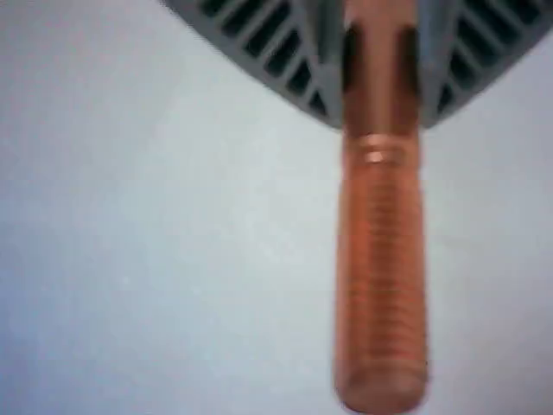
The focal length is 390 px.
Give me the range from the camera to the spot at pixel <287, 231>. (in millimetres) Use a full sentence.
The camera sees the spot at pixel <287, 231> at a depth of 182 mm.
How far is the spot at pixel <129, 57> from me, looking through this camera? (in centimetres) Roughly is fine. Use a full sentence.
Along the camera's viewing axis, the spot at pixel <129, 57> is 16 cm out.
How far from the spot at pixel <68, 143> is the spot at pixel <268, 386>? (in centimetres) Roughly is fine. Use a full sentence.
As the crow flies, the spot at pixel <268, 386> to the spot at pixel <68, 143> is 17 cm.
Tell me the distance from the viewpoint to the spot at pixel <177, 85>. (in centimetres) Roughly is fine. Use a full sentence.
In camera coordinates, the spot at pixel <177, 85> has a depth of 16 cm.
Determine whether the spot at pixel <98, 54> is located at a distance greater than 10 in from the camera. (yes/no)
no
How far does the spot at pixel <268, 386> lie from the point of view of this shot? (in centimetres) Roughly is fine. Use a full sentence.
Looking through the camera, the spot at pixel <268, 386> is about 22 cm away.
